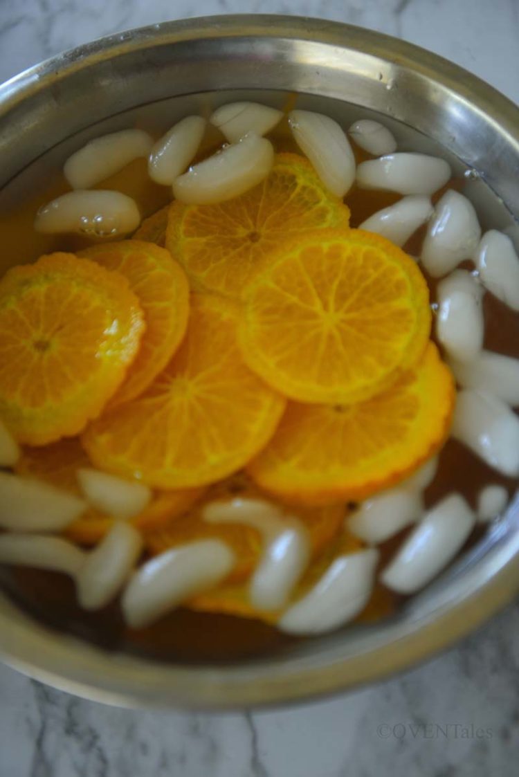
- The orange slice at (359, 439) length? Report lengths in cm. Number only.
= 6.7
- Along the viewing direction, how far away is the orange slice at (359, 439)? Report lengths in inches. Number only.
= 14.3
